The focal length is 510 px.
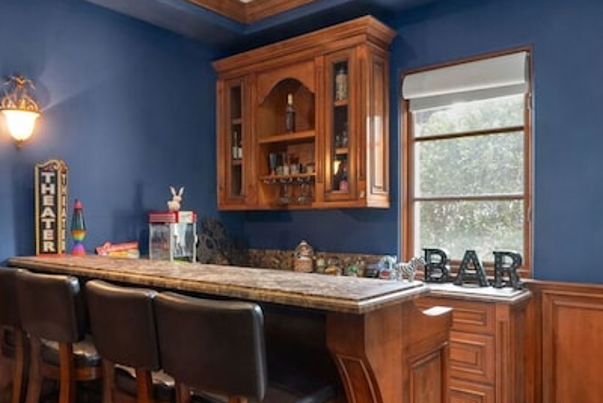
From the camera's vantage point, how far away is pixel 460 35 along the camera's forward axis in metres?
3.45

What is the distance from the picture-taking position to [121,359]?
1749 millimetres

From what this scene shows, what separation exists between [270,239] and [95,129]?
1740 mm

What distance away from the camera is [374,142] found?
11.7 feet

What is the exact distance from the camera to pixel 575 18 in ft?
9.94

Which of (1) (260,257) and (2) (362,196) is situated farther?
(1) (260,257)

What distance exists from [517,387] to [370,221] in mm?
1510

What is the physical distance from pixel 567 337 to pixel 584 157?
1.04 meters

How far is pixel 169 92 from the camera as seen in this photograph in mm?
3962

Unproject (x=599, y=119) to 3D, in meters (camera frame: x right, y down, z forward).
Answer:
(1.68, -0.46, 2.93)

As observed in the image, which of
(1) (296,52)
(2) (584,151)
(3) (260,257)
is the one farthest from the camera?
(3) (260,257)

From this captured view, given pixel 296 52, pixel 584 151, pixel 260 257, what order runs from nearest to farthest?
1. pixel 584 151
2. pixel 296 52
3. pixel 260 257

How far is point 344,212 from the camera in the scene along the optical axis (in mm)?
4018

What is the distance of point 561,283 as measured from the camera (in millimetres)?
3002

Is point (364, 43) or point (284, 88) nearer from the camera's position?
point (364, 43)

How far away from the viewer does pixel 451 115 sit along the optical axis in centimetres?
358

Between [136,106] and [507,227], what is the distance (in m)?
2.71

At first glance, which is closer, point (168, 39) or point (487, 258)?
point (487, 258)

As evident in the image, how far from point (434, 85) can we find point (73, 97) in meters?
2.41

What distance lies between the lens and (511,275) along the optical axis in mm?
3056

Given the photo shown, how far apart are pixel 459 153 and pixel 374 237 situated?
34.0 inches

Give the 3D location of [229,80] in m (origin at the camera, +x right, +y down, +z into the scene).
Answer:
(-0.60, -1.00, 4.24)

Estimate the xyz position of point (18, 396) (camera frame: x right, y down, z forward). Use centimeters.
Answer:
(-135, 93, 236)
